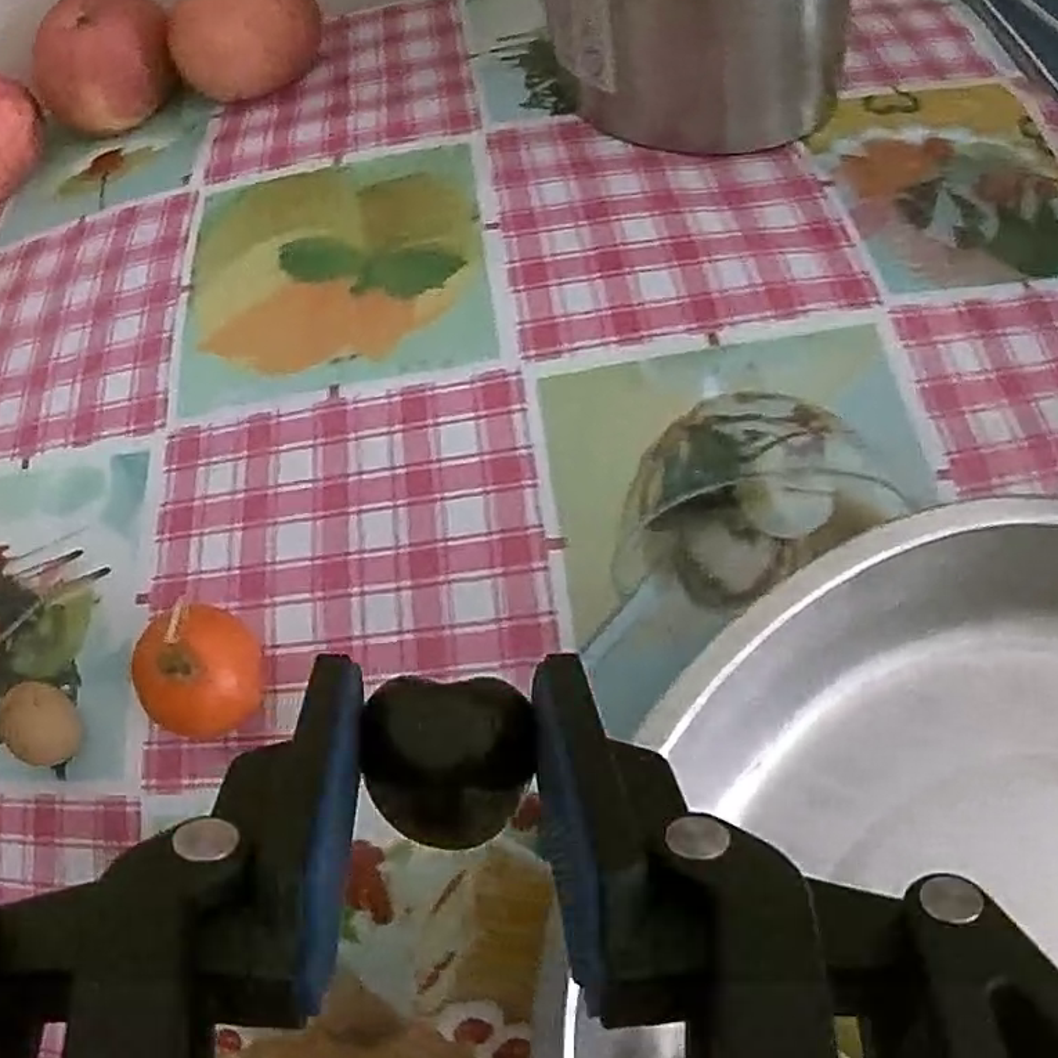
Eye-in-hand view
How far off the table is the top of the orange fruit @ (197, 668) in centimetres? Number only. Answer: 3.2
